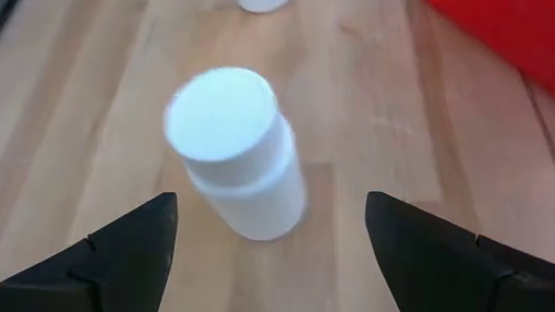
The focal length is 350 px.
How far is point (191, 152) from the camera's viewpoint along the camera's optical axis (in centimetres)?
10.1

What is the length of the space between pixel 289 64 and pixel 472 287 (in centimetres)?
15.8

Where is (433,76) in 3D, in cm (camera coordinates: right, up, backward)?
(7.7, 4.0, -18.4)

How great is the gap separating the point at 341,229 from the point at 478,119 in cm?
8.1

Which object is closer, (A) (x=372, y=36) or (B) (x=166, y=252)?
(B) (x=166, y=252)

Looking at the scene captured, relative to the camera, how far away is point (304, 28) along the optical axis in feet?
0.71

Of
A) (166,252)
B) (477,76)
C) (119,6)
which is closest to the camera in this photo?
(166,252)

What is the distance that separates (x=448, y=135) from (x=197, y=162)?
0.12 metres

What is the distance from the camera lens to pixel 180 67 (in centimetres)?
22.0

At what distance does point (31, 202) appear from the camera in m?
0.19

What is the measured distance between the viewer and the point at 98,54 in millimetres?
242

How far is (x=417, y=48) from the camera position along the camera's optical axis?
195mm

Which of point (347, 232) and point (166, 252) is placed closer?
point (166, 252)

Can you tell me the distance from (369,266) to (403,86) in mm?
92

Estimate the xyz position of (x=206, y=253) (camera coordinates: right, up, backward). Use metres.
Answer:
(-0.032, -0.044, -0.158)

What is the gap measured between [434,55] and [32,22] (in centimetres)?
30.7

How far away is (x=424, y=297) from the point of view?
0.272 ft

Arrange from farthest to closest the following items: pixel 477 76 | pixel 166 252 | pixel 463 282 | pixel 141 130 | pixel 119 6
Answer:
1. pixel 119 6
2. pixel 141 130
3. pixel 477 76
4. pixel 166 252
5. pixel 463 282

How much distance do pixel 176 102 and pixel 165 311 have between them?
0.09 m

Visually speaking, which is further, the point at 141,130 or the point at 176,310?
the point at 141,130

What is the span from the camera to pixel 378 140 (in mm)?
172

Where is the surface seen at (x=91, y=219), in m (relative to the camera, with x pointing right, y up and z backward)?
(-0.097, -0.033, -0.177)

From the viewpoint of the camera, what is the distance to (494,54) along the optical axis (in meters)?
0.18
